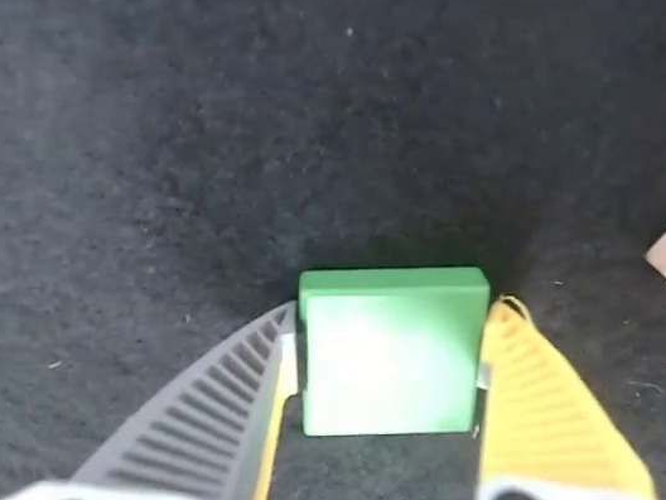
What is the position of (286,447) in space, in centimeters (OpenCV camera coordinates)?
(-0.9, 4.0, 11.7)

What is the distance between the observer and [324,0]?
0.258 ft

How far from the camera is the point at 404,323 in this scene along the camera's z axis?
3.81 inches

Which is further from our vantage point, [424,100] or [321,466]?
[321,466]

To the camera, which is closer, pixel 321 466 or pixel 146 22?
pixel 146 22

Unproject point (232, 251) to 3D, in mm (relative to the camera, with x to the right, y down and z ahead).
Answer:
(-17, 0, 97)

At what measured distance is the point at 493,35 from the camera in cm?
8.1

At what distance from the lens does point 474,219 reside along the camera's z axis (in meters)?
0.094

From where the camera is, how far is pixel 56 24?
0.265ft

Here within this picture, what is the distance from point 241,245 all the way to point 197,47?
3.2 centimetres

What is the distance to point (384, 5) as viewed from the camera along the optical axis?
79mm

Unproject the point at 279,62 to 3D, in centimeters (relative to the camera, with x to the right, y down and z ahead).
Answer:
(-0.8, -2.7, 8.3)

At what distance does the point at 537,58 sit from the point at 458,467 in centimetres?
8.2

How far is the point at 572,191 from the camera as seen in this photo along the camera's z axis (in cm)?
9.2

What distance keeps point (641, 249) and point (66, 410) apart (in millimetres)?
109

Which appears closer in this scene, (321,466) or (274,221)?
(274,221)

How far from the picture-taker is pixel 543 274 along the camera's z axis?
0.099m

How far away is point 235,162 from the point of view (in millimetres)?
90

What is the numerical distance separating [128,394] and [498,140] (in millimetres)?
82
